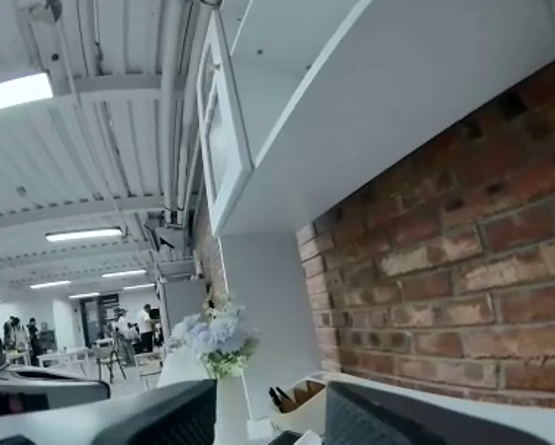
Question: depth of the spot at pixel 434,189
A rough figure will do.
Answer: I'd estimate 37 centimeters.

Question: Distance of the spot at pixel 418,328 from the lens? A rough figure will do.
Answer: About 37 centimeters from the camera.

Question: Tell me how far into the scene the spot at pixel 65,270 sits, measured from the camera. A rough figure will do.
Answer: About 315 centimeters.

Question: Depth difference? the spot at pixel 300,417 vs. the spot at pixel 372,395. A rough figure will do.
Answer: That's about 24 centimeters.

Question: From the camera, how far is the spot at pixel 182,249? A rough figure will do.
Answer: 344 centimeters.

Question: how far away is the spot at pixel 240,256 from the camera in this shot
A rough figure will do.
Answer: Around 57 centimeters.

